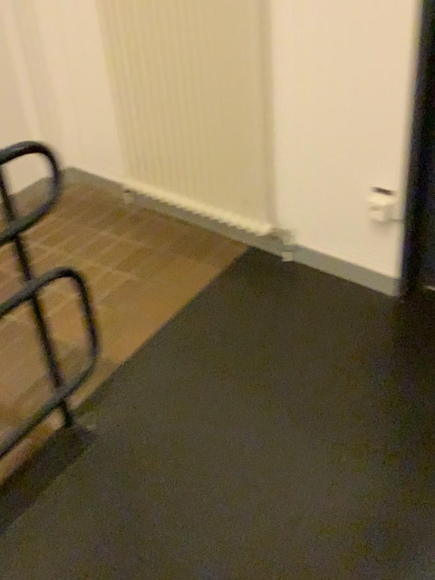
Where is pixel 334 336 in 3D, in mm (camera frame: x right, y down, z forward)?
(387, 153, 2326)

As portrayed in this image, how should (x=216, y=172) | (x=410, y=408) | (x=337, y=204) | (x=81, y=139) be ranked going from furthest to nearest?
(x=81, y=139)
(x=216, y=172)
(x=337, y=204)
(x=410, y=408)

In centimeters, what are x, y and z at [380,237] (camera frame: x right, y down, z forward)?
(56, -18, 239)

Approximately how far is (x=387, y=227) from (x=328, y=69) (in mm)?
560

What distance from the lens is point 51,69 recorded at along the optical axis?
10.1 feet

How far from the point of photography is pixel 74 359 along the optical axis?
7.60 ft

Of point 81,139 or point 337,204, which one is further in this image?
point 81,139

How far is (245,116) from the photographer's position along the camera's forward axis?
240 centimetres

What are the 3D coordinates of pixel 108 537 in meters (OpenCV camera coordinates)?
(-0.27, 0.61, 1.77)

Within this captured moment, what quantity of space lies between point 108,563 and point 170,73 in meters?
1.67

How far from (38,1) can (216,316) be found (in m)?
1.57

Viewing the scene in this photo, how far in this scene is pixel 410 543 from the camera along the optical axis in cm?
170

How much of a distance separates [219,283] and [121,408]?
2.26ft

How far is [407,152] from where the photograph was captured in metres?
2.13

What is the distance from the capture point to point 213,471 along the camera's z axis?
191 centimetres

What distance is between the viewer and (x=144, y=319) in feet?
8.14

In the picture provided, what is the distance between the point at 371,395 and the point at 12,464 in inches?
43.5

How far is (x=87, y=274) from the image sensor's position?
271 cm

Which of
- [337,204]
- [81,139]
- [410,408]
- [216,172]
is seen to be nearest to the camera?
[410,408]

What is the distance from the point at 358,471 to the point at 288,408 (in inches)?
11.3

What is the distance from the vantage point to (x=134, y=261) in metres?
2.79

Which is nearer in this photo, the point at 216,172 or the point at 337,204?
the point at 337,204
